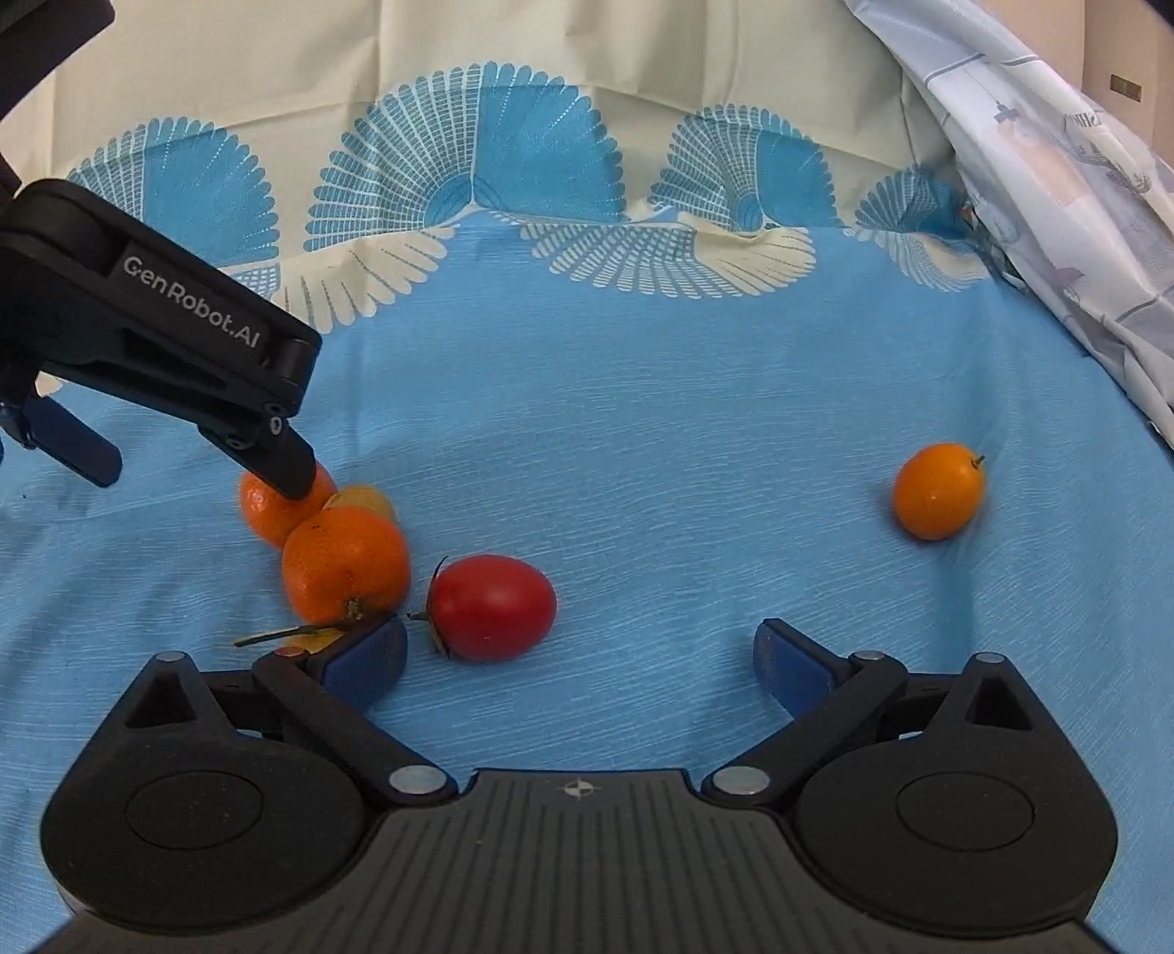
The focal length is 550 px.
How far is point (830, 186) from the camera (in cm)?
48.9
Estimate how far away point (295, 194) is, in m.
0.340
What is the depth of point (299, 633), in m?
0.135
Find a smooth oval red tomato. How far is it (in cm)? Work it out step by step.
Pixel: (491, 607)
Edge pixels: (431, 576), (540, 641)
Size in the image = sqrt((540 - 431)**2 + (641 - 576)**2) = 127 px
Actual size ~ 3.2 cm
Distance = focal length * actual size / size in the image = 550 * 3.2 / 127 = 13.9 cm
